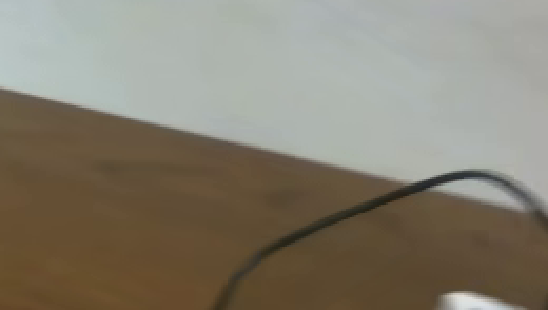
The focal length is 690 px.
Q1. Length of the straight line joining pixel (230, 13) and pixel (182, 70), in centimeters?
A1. About 6.4 cm, straight-line.

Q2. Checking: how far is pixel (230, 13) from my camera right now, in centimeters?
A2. 58.3 cm, roughly.

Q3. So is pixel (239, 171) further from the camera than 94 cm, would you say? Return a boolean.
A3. false

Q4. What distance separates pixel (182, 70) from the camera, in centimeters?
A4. Estimated at 60.2 cm.

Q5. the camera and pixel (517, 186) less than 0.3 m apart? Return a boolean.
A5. false

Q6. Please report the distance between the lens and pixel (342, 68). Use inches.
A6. Close to 23.8 in.

